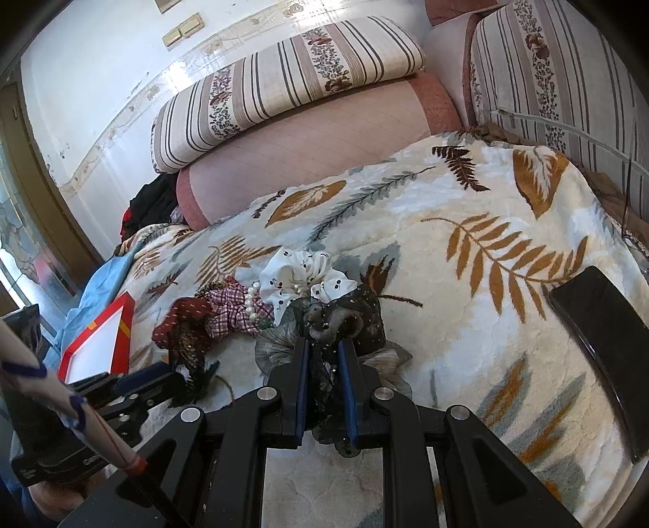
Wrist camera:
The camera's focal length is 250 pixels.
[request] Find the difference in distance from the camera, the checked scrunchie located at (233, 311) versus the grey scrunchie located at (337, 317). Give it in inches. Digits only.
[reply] 4.3
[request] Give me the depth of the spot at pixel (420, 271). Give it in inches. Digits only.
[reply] 8.3
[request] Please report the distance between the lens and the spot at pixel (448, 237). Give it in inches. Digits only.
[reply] 8.7
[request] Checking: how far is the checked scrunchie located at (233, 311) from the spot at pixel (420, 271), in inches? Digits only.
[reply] 7.1
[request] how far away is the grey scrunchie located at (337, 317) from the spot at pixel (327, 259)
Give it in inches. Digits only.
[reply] 4.0
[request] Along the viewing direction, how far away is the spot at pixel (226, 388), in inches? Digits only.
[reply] 7.7
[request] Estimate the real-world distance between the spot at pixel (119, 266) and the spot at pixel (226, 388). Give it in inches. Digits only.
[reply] 27.5
